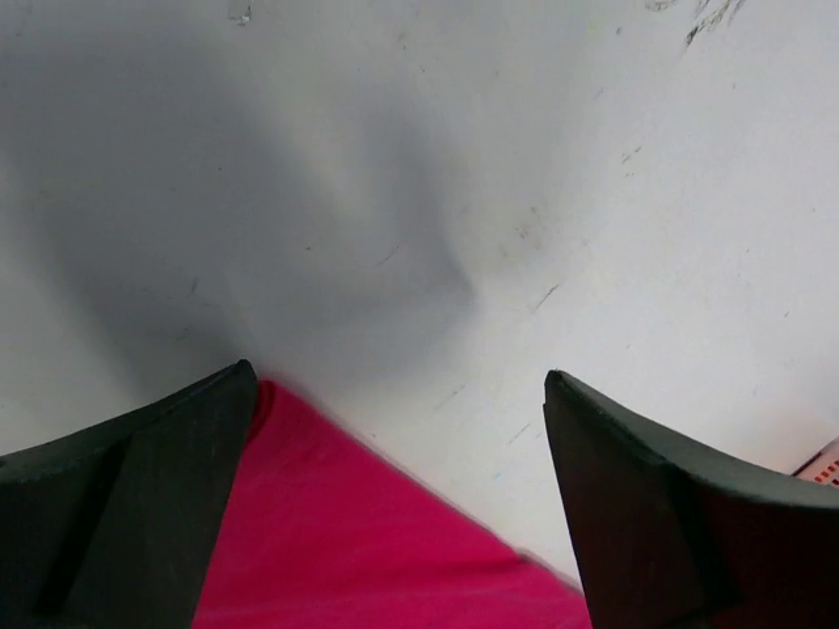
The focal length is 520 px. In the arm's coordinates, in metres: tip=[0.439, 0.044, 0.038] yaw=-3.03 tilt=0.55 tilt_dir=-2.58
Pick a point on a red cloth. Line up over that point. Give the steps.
Red cloth: pixel (333, 543)
Going straight down, the gripper lands at: (361, 328)
Error right in the picture ~ -0.020 m
Error up in the picture ~ -0.119 m
Picture right, in the arm's axes = (cos(yaw), sin(yaw)) = (cos(-3.03), sin(-3.03)) = (-0.994, -0.111)
Picture up, in the arm's axes = (-sin(yaw), cos(yaw)) = (0.111, -0.994)
Move = error right * picture right + error up * picture up = -0.020 * (-0.994, -0.111) + (-0.119) * (0.111, -0.994) = (0.007, 0.121) m
Target = tip + move = (0.439, 0.044) + (0.007, 0.121) = (0.446, 0.165) m
Distance to move = sqrt(0.007**2 + 0.121**2) = 0.121 m
Already lined up (within 0.02 m)? 0.121 >= 0.02, so no
